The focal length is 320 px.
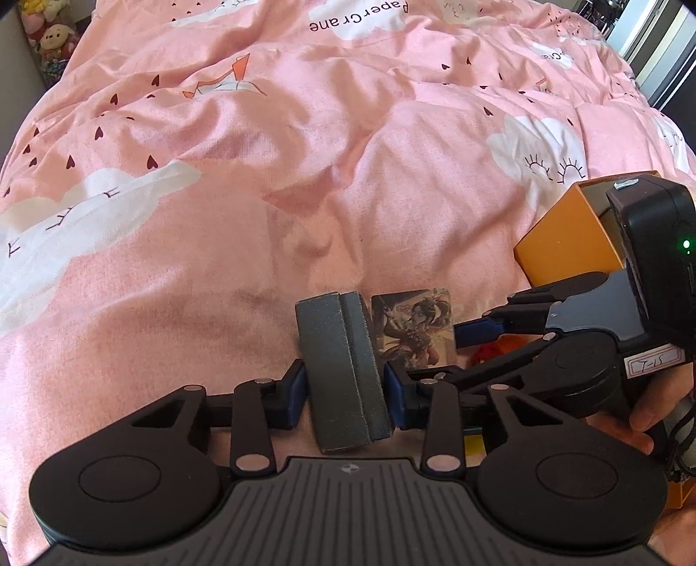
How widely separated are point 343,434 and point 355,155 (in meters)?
0.23

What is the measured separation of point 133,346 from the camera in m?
0.11

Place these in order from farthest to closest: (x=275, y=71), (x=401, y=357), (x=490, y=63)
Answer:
(x=490, y=63) > (x=275, y=71) > (x=401, y=357)

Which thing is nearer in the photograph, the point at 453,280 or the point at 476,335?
the point at 476,335

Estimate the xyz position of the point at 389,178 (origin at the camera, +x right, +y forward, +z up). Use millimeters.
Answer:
(34, 261, 94)

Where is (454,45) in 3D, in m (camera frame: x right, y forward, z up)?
(0.163, 0.376, 0.378)

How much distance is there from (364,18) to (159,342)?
0.54 m

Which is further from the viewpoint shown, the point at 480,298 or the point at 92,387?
the point at 480,298

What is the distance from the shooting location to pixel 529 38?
21.29 inches

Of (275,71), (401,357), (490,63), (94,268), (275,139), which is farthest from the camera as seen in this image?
(490,63)

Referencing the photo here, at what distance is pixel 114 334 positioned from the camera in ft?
0.34

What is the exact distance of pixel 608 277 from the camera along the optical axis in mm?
152

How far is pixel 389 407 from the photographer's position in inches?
5.06

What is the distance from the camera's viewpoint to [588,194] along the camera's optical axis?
226 mm

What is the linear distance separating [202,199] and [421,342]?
17.1 centimetres

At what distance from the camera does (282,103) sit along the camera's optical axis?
0.917 feet

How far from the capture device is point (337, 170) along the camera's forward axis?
26.0cm

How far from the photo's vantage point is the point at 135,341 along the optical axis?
0.11 metres

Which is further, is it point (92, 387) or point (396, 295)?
point (396, 295)

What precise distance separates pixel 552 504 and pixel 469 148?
31.9 centimetres

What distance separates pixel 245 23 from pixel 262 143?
0.957 ft

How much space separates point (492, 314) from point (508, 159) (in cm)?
19.6

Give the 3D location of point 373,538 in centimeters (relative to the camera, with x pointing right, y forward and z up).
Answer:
(0.4, 4.0, -3.9)
